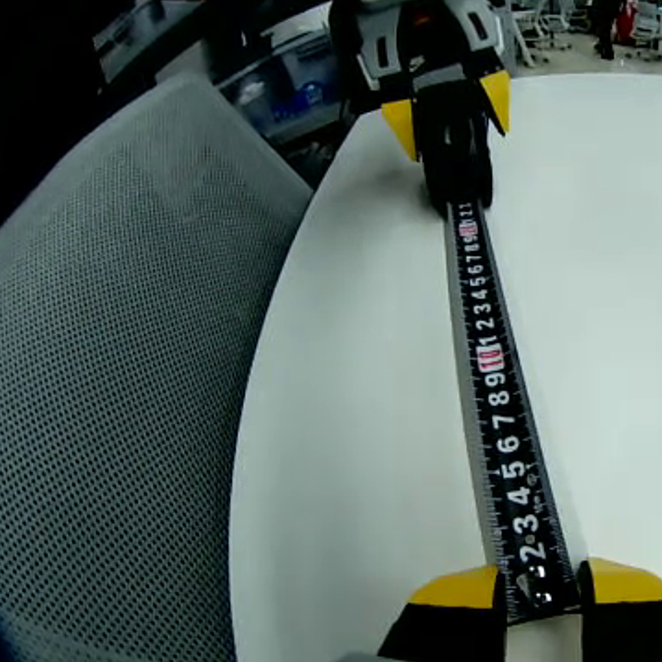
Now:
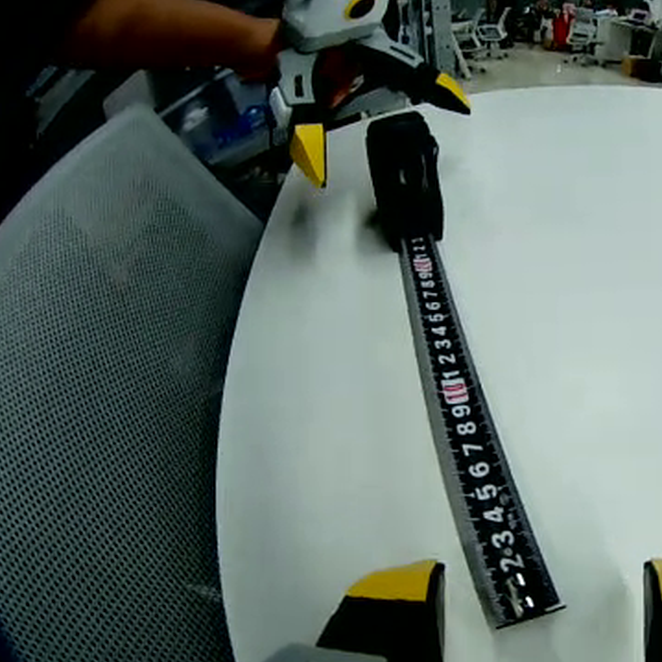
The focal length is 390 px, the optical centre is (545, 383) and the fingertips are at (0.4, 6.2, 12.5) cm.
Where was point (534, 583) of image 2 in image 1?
[555, 577]
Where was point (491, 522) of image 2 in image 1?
[514, 504]
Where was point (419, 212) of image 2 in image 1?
[466, 177]
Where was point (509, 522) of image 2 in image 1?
[535, 506]
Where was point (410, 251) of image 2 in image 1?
[455, 216]
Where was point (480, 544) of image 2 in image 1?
[499, 528]
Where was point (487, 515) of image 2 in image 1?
[511, 496]
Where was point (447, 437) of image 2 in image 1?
[476, 408]
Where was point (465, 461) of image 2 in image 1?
[493, 435]
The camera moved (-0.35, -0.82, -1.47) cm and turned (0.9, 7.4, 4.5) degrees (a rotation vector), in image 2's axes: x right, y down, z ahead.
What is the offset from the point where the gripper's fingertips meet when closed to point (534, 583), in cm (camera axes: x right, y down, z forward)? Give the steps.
In image 1: (555, 577)
Lens distortion: too large to triangulate
Depth ≈ 12.6 cm
Right of the camera ≈ -0.4 cm
Down from the camera ≈ 7.1 cm
Offset = (right, down, depth) − fingertips = (-0.4, 7.1, 12.6) − (0.4, 6.2, 12.5) = (-0.8, 0.9, 0.1) cm
Between the fingers? yes
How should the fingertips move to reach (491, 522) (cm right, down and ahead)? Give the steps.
In image 1: (514, 504)
Lens distortion: too large to triangulate
Depth ≈ 13.9 cm
Right of the camera ≈ -2.0 cm
Down from the camera ≈ 5.2 cm
Offset = (right, down, depth) − fingertips = (-2.0, 5.2, 13.9) − (0.4, 6.2, 12.5) = (-2.4, -1.0, 1.4) cm
Between the fingers? maybe
